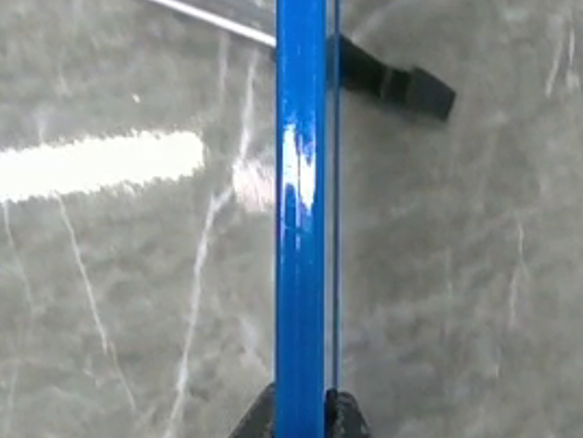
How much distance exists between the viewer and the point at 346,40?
358 mm

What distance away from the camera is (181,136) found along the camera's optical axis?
0.354 m

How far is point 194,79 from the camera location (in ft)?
1.167

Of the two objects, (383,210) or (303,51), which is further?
(383,210)

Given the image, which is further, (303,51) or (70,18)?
(70,18)

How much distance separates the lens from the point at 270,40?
1.178ft

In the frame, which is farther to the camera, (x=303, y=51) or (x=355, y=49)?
(x=355, y=49)

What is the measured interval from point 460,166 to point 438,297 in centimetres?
5.6

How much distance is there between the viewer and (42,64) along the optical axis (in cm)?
35.1

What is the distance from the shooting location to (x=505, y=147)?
36.5 cm

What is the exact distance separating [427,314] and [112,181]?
0.141 meters

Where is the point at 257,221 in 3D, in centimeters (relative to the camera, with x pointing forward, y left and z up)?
(35.5, 1.3, -0.1)

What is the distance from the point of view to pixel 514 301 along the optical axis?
1.187ft

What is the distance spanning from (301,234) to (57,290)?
261 millimetres

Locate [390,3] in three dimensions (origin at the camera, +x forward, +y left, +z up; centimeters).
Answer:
(36.4, -4.2, 8.9)

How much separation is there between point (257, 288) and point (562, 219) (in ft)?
0.444

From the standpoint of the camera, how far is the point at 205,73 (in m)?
0.356

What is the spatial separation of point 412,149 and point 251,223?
0.245ft

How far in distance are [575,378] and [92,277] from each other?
0.689ft

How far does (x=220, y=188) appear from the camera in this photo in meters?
0.355

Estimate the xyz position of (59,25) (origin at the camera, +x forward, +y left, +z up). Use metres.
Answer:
(0.353, 0.091, 0.076)
